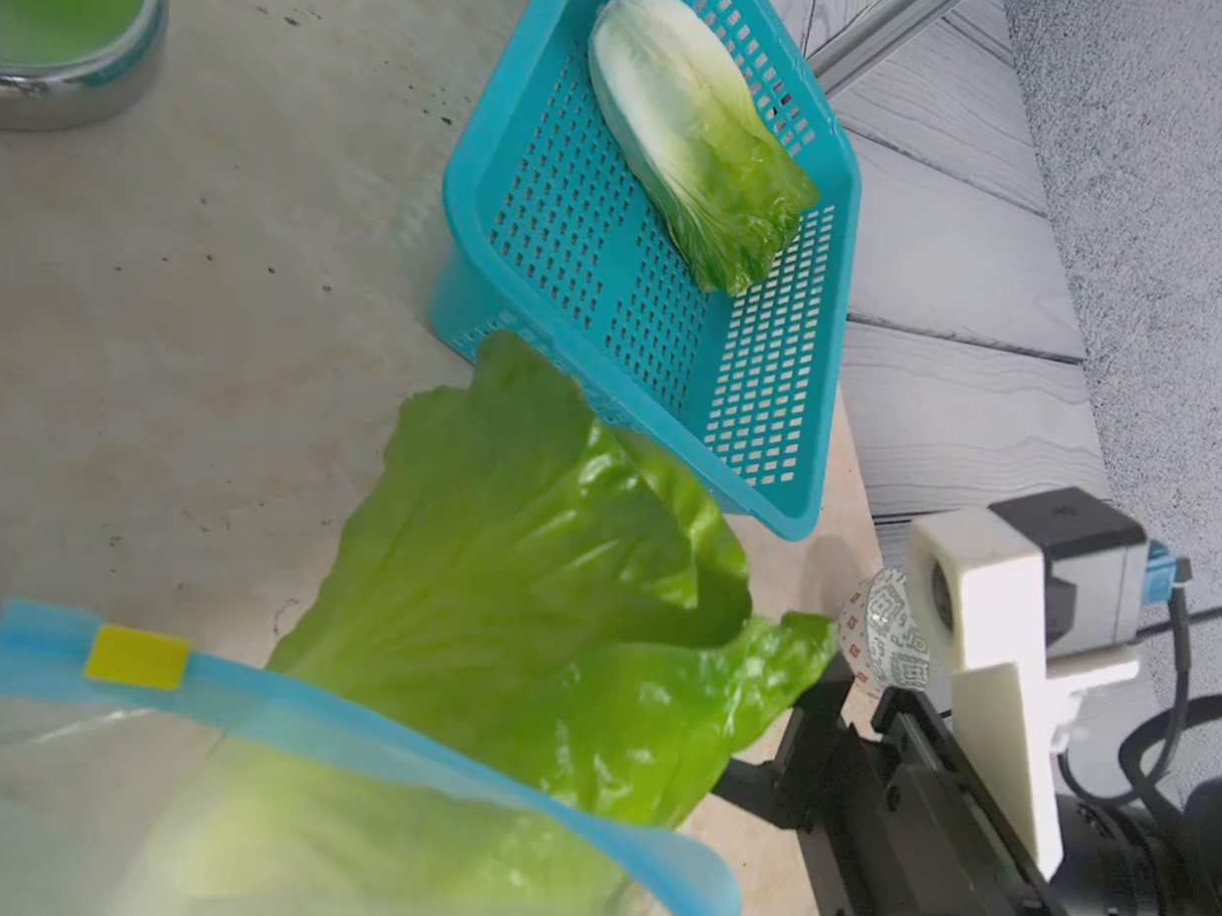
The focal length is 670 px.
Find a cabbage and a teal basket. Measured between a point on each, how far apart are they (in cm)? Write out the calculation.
Cabbage: pixel (731, 192), depth ≈ 43.7 cm
Teal basket: pixel (712, 370), depth ≈ 49.6 cm
Difference across the image ≈ 9.5 cm
Depth difference = 49.6 - 43.7 = 5.9 cm
Total distance = √(difference across the image² + depth difference²) = √(9.5² + 5.9²) = 11.2 cm
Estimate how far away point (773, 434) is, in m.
0.44
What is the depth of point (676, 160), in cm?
43.2
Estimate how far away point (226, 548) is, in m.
0.27
